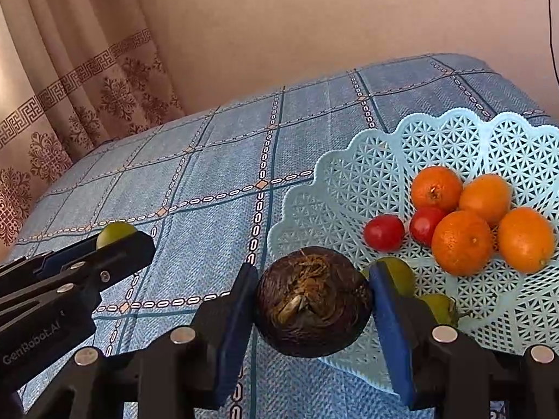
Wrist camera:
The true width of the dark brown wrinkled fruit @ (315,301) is 4.0 cm.
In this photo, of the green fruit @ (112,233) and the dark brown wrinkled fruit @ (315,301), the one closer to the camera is the dark brown wrinkled fruit.
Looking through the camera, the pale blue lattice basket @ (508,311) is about 16.3 cm away.
